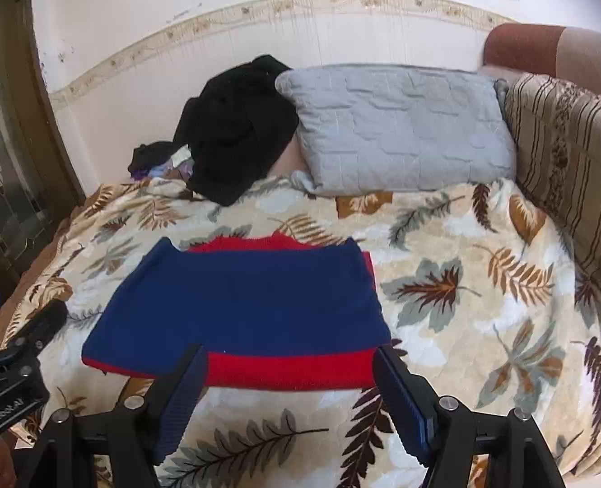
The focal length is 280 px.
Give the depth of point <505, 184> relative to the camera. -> 19.5 inches
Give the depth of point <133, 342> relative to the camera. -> 11.8 inches
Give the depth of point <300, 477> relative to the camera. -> 7.4 inches
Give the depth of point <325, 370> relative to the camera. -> 10.5 inches
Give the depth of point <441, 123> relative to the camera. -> 21.6 inches
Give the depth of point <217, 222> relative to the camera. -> 22.7 inches
